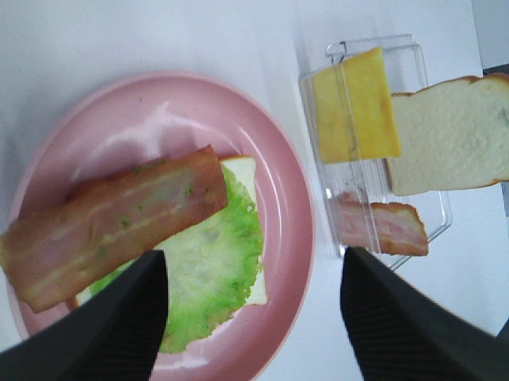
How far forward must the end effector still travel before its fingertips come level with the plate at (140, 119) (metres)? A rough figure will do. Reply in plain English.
Approx. 0.14 meters.
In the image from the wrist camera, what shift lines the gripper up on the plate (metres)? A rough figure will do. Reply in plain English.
I'd say 0.07 meters left and 0.02 meters up.
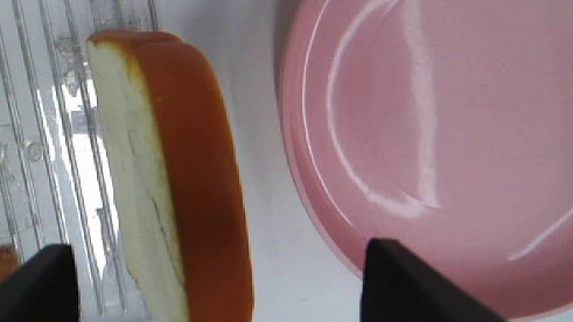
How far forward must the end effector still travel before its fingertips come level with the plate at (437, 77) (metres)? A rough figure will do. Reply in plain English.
Approx. 0.17 meters.
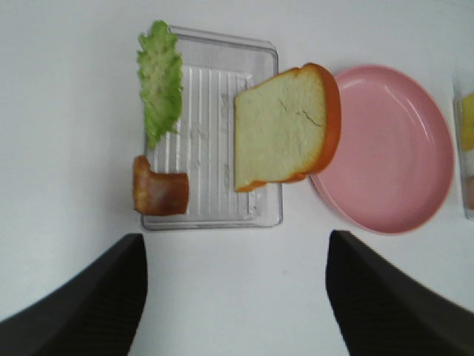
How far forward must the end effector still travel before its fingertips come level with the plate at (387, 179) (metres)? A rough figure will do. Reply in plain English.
Approx. 0.32 meters.
